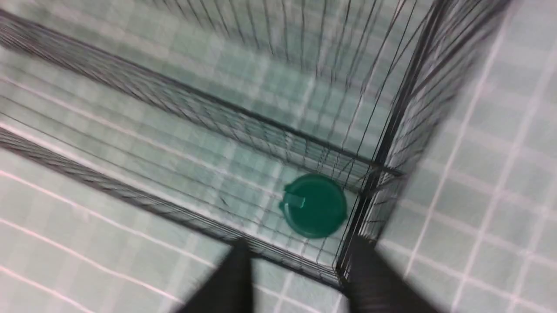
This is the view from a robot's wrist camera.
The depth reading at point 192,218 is 14.6 inches.
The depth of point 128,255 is 14.5 inches.
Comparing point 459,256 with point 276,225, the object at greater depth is point 276,225.
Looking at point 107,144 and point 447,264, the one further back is point 107,144.
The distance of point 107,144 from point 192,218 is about 4.3 inches.
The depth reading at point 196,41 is 14.6 inches.
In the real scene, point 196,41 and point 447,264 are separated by 12.9 inches, point to point.
